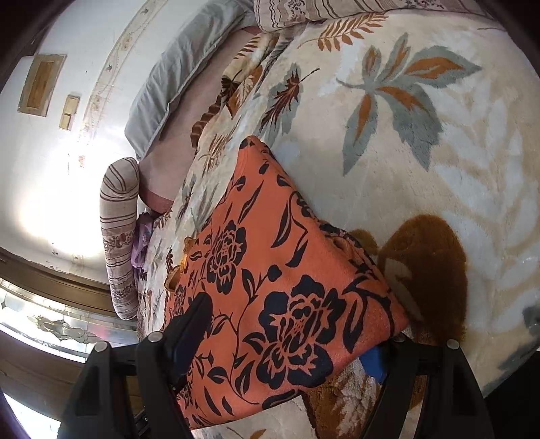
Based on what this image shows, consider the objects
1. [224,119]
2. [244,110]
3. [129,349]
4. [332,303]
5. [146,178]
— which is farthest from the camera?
[146,178]

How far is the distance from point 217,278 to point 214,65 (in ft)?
1.967

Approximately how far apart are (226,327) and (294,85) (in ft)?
1.037

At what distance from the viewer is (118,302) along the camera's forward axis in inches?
29.16

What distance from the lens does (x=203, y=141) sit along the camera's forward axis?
528 mm

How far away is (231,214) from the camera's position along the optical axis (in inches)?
8.67

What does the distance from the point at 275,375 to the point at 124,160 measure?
0.856m

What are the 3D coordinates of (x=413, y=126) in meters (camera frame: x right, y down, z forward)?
(0.093, -0.074, 0.100)

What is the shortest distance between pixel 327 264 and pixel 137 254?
31.83 inches

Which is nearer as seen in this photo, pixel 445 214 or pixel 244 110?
pixel 445 214

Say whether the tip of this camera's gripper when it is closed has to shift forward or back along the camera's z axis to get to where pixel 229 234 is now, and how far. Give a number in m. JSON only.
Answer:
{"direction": "forward", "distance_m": 0.081}

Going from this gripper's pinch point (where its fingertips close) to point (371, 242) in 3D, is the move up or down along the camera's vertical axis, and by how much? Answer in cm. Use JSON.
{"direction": "up", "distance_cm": 3.4}

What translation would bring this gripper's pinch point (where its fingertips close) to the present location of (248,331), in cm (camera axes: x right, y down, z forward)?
(-2.0, 3.2, 1.2)

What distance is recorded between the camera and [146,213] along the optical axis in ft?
2.424

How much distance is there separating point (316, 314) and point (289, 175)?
0.463ft

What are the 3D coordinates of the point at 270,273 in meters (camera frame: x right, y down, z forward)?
(-0.002, 0.024, 0.139)

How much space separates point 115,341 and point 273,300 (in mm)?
1379

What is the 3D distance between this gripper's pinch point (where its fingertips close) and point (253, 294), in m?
0.026

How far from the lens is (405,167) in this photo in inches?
4.10

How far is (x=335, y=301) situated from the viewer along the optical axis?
0.308ft

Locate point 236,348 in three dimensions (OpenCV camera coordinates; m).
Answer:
(-0.030, 0.087, 0.145)

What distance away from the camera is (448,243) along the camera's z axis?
3.06 inches

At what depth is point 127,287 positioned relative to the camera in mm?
745

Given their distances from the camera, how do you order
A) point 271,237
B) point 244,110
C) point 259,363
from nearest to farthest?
1. point 259,363
2. point 271,237
3. point 244,110

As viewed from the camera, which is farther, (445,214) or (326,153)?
(326,153)

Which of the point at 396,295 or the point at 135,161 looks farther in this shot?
the point at 135,161

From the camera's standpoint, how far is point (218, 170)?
1.232ft
